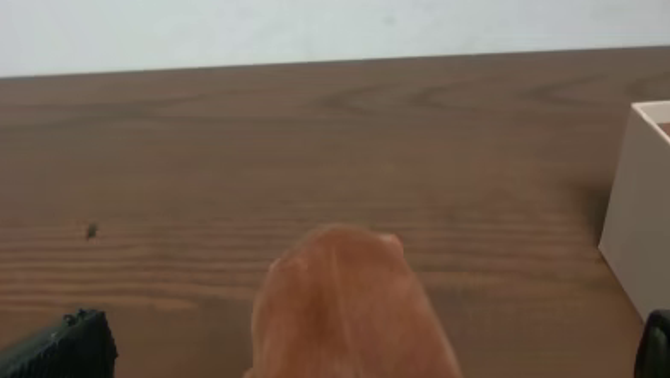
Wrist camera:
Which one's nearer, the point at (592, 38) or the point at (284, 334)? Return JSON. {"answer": "point at (284, 334)"}
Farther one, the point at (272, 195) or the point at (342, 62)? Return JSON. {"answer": "point at (342, 62)"}
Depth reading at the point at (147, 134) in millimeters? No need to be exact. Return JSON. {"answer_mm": 505}
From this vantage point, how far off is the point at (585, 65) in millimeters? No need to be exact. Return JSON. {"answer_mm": 550}
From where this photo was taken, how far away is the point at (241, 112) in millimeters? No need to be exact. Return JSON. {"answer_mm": 526}
